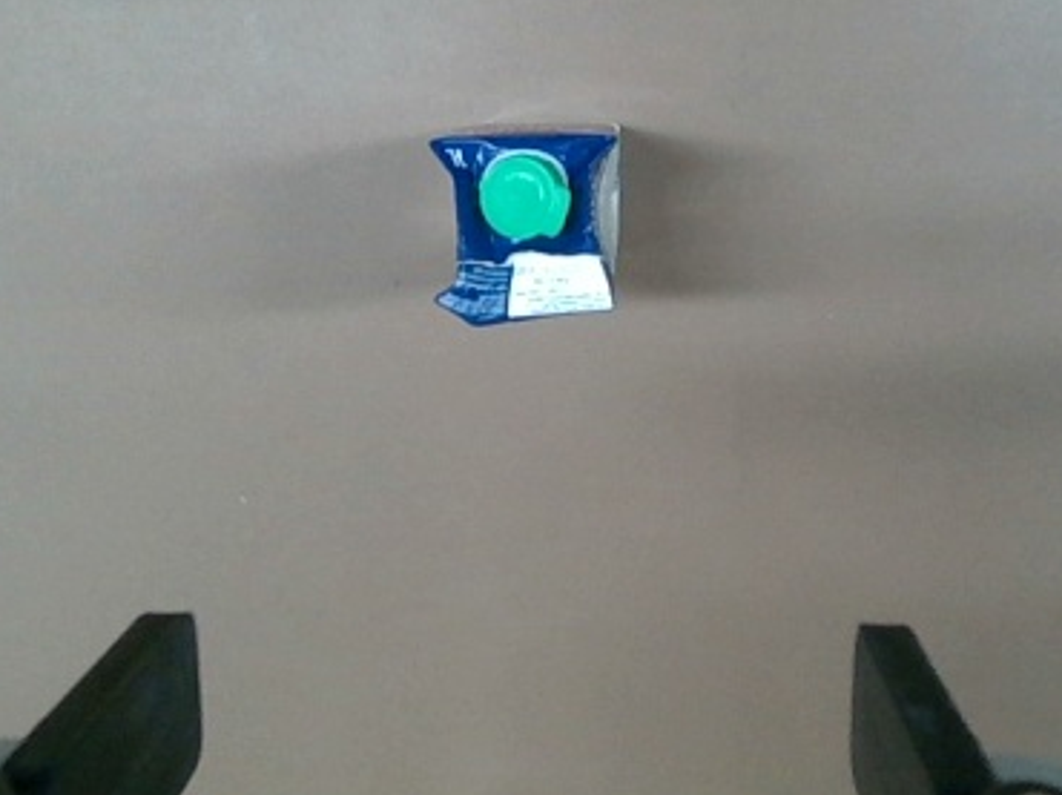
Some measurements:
| true width of the smooth plastic cap at x=526, y=196 | 3.4 centimetres |
